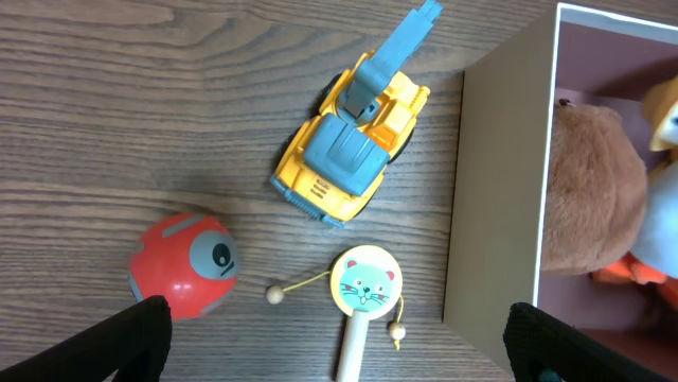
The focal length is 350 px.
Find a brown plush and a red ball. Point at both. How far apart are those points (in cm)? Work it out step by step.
Brown plush: at (596, 191), depth ≈ 18.3 cm
Red ball: at (184, 264), depth ≈ 17.3 cm
Offset across the image ≈ 21.9 cm
Depth offset = 18.3 - 17.3 = 1.0 cm
Straight-line distance = sqrt(offset across the image^2 + depth offset^2) = sqrt(21.9^2 + 1.0^2) = 21.9 cm
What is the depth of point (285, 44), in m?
0.24
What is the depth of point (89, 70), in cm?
22.1
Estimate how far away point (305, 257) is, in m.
0.24
